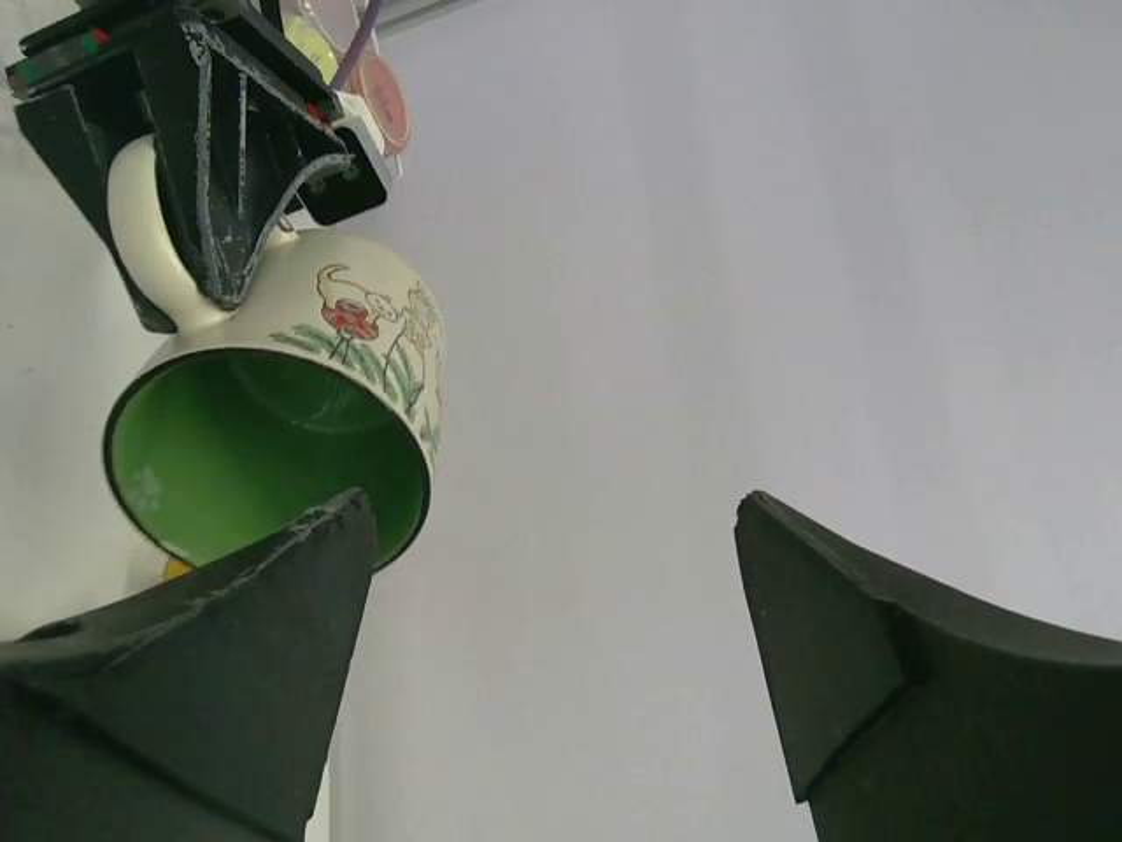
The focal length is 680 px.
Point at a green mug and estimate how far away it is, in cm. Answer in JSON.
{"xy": [293, 399], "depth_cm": 26.7}
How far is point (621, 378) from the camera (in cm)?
64.5
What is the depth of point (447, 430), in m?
0.69
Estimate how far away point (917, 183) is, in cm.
60.8
